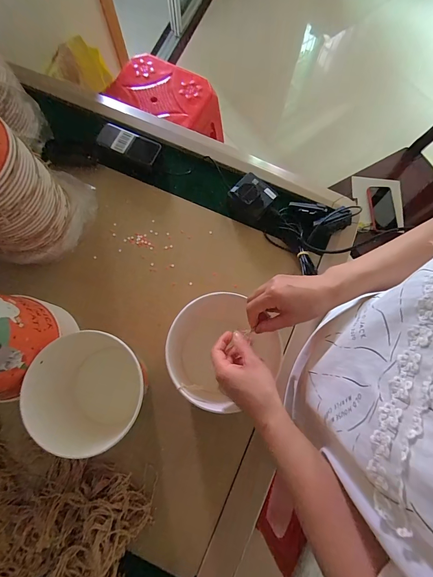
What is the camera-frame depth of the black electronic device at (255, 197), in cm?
60.9
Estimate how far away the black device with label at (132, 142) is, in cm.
61.9
